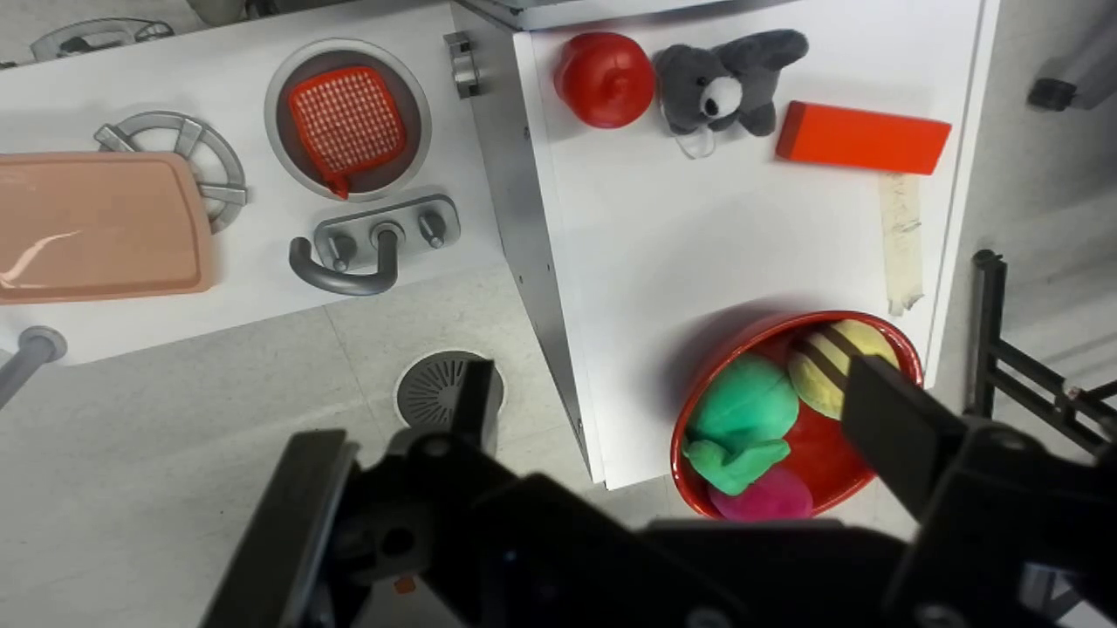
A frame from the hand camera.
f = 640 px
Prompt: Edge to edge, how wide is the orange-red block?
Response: 3.0 centimetres

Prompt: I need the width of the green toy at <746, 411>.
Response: 7.6 centimetres

